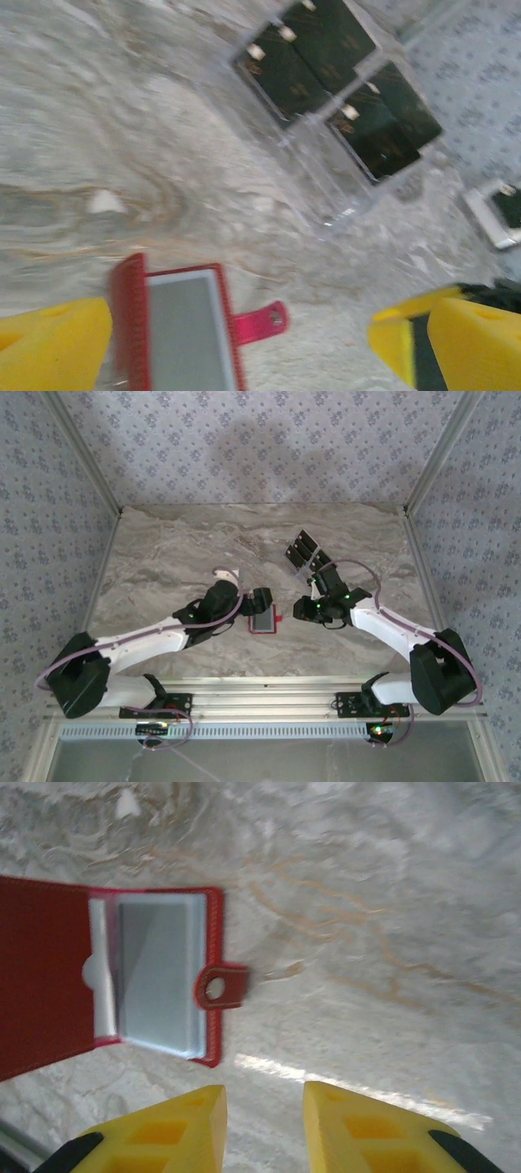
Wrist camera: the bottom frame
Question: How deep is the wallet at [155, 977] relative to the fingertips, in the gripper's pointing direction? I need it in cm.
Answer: Around 10.9 cm to go.

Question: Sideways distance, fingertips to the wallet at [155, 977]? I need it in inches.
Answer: Best guess: 2.6 in to the left.

